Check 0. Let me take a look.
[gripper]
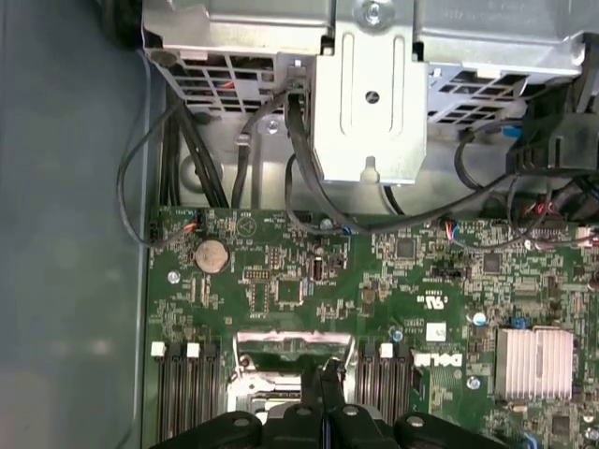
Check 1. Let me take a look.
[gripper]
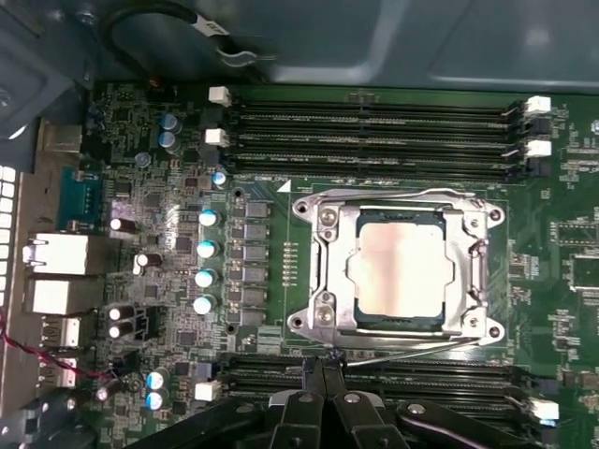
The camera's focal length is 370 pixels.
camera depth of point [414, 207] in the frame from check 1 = 18.0 centimetres.
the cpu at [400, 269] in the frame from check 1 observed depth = 17.4 centimetres.
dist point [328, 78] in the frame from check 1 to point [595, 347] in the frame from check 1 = 18.6 centimetres.
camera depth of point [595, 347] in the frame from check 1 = 17.7 centimetres.
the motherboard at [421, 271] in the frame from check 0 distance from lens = 24.3 centimetres.
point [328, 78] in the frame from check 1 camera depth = 18.8 centimetres.
